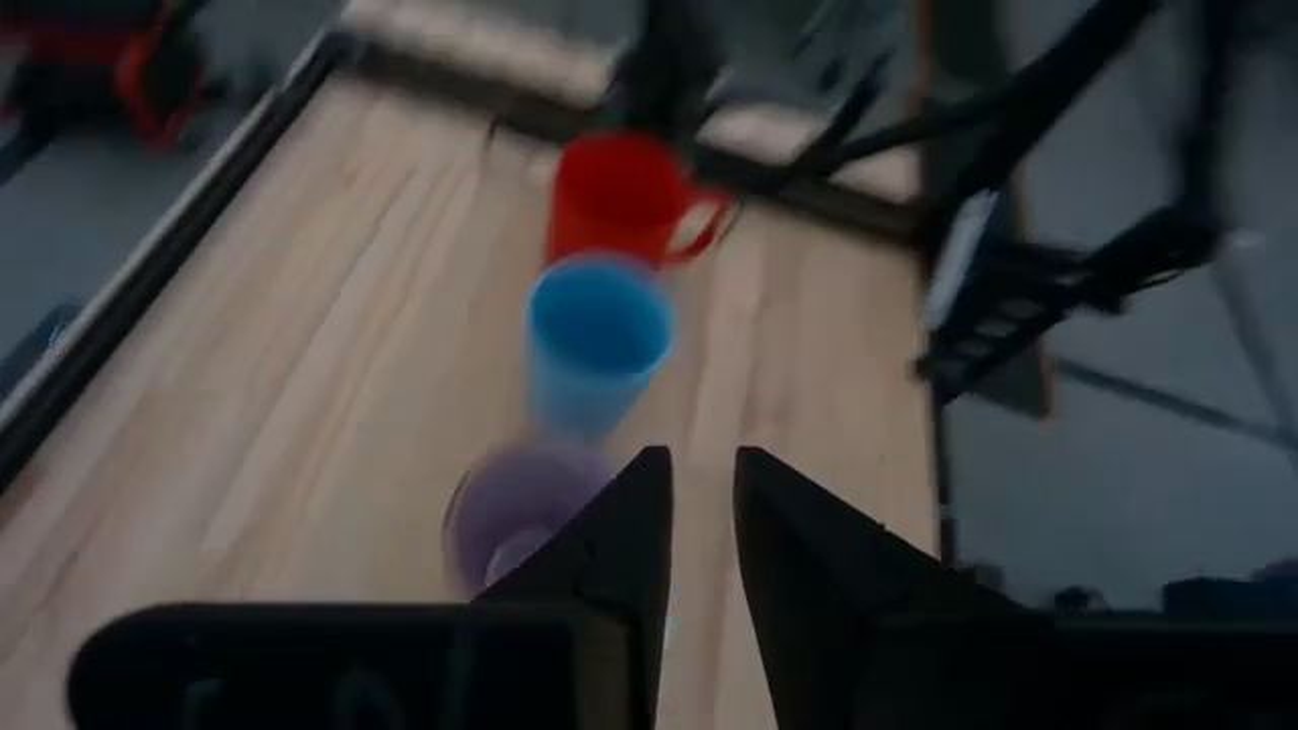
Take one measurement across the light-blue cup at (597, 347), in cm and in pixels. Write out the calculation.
Real span ≈ 7.7 cm
Opposite edges: (530, 347), (670, 347)
Span in the image = 670 − 530 = 140 px
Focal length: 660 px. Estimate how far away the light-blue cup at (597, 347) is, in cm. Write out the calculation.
Distance from the camera = focal length × real span / span in the image = 660 × 7.7 / 140 = 36.3 cm
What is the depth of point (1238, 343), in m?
2.58
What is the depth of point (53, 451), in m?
0.47
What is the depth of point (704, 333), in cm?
70.7
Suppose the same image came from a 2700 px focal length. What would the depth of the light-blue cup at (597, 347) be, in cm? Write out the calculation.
Distance from the camera = focal length × real span / span in the image = 2700 × 7.7 / 140 = 148.5 cm
